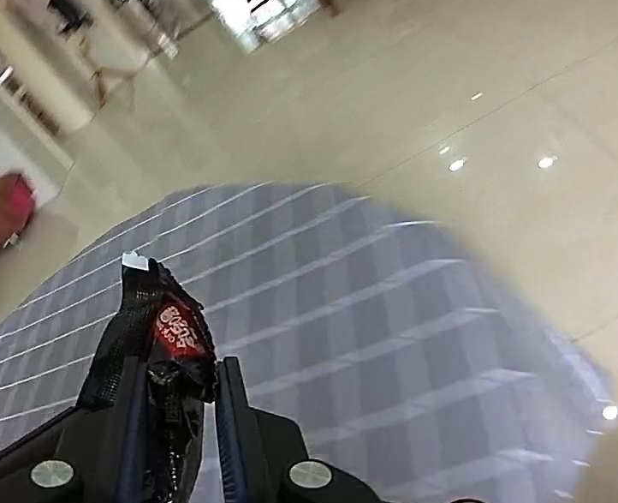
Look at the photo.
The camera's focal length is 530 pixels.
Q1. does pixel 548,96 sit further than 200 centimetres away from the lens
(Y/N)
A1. N

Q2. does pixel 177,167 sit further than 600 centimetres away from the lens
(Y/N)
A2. N

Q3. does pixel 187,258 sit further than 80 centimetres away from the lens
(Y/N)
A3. N

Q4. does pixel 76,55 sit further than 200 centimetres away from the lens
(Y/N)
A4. Y

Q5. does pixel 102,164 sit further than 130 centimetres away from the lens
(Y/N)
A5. Y

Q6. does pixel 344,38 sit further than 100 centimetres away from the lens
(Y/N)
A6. Y

